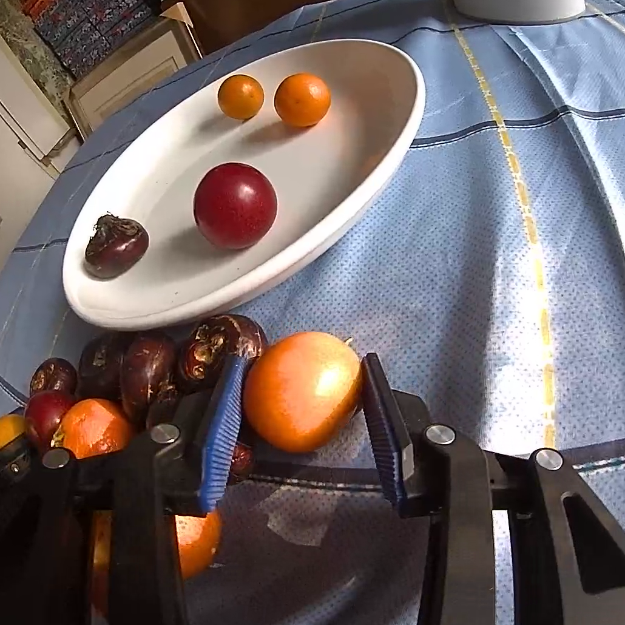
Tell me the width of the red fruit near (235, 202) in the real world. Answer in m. ~0.040 meters.
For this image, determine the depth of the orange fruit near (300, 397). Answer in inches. ~4.1 inches.
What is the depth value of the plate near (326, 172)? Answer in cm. ~19.9 centimeters.
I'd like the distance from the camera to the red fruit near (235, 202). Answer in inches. ~6.4 inches.
